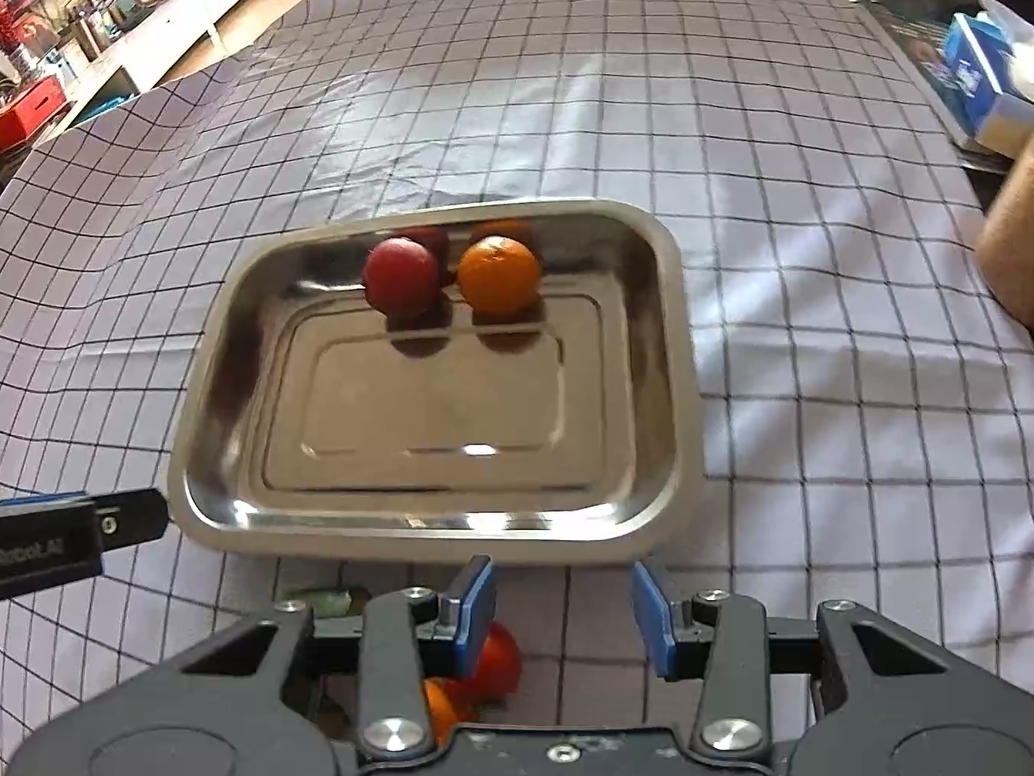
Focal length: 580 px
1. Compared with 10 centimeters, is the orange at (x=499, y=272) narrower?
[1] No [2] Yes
[2] Yes
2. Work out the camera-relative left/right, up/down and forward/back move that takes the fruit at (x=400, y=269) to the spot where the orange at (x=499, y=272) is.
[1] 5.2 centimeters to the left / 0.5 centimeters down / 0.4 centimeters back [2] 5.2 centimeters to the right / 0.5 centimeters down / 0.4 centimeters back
[2] 5.2 centimeters to the right / 0.5 centimeters down / 0.4 centimeters back
